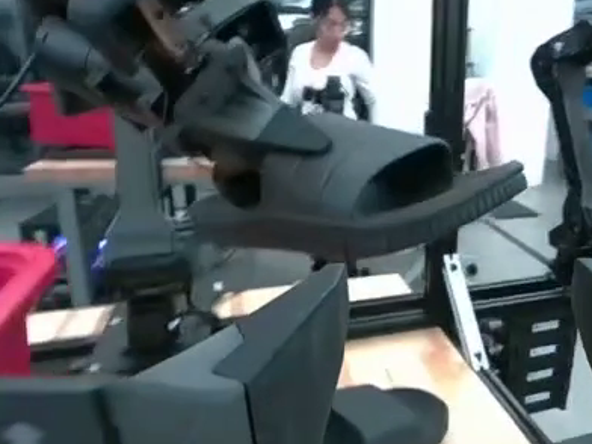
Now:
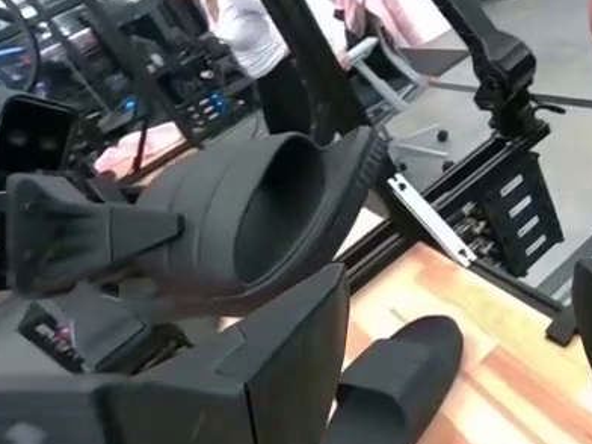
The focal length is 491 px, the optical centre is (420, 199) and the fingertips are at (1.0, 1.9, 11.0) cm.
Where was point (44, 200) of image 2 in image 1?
[242, 69]
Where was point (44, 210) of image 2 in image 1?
[237, 75]
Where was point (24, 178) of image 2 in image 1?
[241, 46]
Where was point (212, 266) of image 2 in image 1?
[335, 191]
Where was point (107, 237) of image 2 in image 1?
[265, 122]
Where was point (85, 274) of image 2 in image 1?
[227, 138]
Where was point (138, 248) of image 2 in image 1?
[282, 143]
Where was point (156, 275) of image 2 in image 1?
[267, 183]
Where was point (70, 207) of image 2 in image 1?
[255, 85]
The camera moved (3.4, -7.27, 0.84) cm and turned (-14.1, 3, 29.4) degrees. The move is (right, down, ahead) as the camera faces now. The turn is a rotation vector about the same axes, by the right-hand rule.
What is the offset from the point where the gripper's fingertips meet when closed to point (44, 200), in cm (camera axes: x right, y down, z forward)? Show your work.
Same point in image 1: (242, 69)
Lens distortion: small
Corrected for the turn = (242, 69) rotated by (14.1, -3, -29.4) degrees = (121, 56)
Shift in y = 56 − 200 = -144 px
Pixels from centre = 56 − 199 = -143 px
Depth = (focal length × move down − pixels from centre × move ahead) / shift = (491 × (-7.27) − (-143) × 0.84) / (-144) = (-3569.57 − (-120.12)) / (-144) = -3449.45 / (-144) = 24.0 cm
Right of the camera ≈ -18.7 cm
Down from the camera ≈ 0.0 cm
Offset = (right, down, depth) − fingertips = (-18.7, 0.0, 24.0) − (1.0, 1.9, 11.0) = (-19.7, -1.9, 13.0) cm
Between the fingers? no
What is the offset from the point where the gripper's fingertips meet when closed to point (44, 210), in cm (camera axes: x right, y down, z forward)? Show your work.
Same point in image 1: (237, 75)
Lens distortion: small
Corrected for the turn = (237, 75) rotated by (14.1, -3, -29.4) degrees = (120, 65)
Shift in y = 65 − 210 = -145 px
Pixels from centre = 65 − 199 = -134 px
Depth = (focal length × move down − pixels from centre × move ahead) / shift = (491 × (-7.27) − (-134) × 0.84) / (-145) = (-3569.57 − (-112.56)) / (-145) = -3457.01 / (-145) = 23.8 cm
Right of the camera ≈ -18.5 cm
Down from the camera ≈ 0.5 cm
Offset = (right, down, depth) − fingertips = (-18.5, 0.5, 23.8) − (1.0, 1.9, 11.0) = (-19.5, -1.4, 12.8) cm
Between the fingers? no
